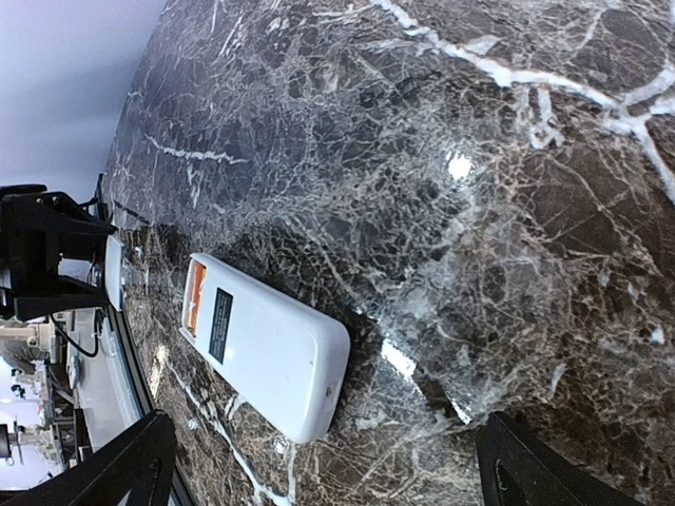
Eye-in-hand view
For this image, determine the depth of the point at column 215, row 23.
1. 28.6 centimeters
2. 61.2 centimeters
1
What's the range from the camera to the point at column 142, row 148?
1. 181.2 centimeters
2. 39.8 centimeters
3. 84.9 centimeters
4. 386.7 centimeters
2
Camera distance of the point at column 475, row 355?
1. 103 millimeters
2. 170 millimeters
1
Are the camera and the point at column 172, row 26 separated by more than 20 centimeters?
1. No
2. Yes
2
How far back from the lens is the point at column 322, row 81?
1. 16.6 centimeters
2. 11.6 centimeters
1
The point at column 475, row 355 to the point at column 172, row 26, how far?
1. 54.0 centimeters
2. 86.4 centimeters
1
